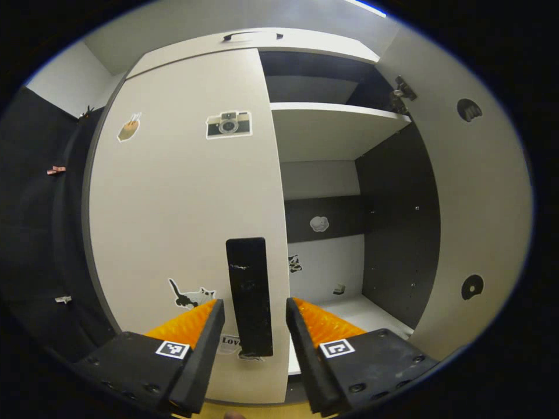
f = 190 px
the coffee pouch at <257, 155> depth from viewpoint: coffee pouch not visible
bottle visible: 0
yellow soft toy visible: 0
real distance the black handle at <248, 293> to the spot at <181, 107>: 9.6 inches
